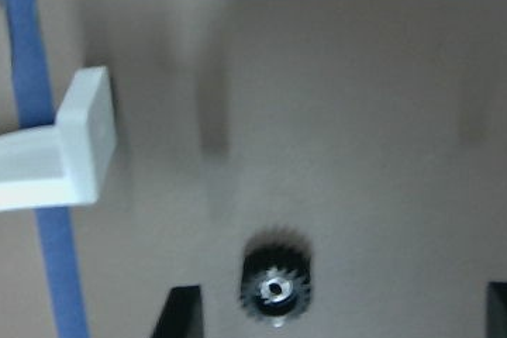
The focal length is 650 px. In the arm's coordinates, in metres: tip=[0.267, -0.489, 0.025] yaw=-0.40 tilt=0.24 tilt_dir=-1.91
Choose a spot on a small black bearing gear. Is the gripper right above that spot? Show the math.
Small black bearing gear: at (275, 292)
Going straight down, the gripper lands at: (333, 234)
Error right in the picture: about -0.018 m
Error up in the picture: about -0.016 m
Picture right, in the arm's axes = (cos(yaw), sin(yaw)) = (cos(-0.40), sin(-0.40)) = (0.921, -0.389)
Picture up, in the arm's axes = (-sin(yaw), cos(yaw)) = (0.389, 0.921)
Move = error right * picture right + error up * picture up = -0.018 * (0.921, -0.389) + (-0.016) * (0.389, 0.921) = (-0.023, -0.008) m
New position = tip + move = (0.267, -0.489) + (-0.023, -0.008) = (0.244, -0.497) m
Length of the move = sqrt((-0.023)^2 + (-0.008)^2) = 0.024 m
Lined up (within 0.02 m)? 0.024 >= 0.02, so no
